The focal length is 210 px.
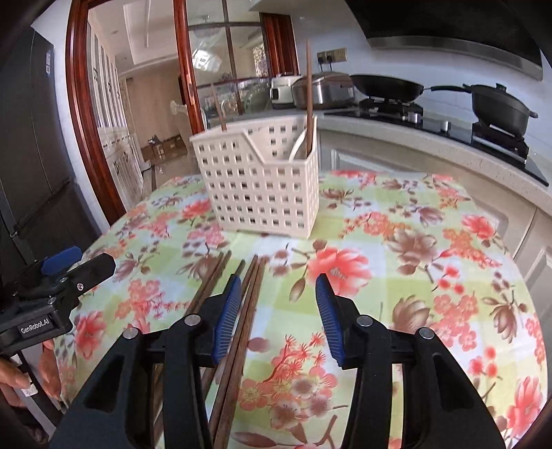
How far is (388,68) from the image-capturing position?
0.777 m

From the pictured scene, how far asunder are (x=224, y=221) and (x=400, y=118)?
0.696 m

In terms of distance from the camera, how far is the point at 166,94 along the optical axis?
4278mm

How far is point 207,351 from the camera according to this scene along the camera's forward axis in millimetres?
64

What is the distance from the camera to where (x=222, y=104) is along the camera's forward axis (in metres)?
1.309

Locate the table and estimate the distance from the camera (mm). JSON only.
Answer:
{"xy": [432, 277], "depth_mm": 195}

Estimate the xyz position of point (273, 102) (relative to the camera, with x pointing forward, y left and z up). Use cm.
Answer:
(125.0, 2.8, 84.0)

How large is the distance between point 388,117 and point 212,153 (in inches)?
26.91

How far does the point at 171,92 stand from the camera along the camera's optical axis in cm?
433.0

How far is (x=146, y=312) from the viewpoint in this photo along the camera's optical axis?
20.6cm

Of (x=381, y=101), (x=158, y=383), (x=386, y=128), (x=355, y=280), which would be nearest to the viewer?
(x=158, y=383)

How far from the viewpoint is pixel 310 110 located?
23.4cm

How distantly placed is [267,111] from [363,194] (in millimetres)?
1209

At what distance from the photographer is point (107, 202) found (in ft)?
3.498

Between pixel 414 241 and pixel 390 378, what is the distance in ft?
0.837

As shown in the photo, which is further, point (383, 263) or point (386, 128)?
point (386, 128)

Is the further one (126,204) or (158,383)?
(126,204)

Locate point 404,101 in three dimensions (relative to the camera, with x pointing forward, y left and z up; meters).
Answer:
(0.579, -0.466, 0.468)
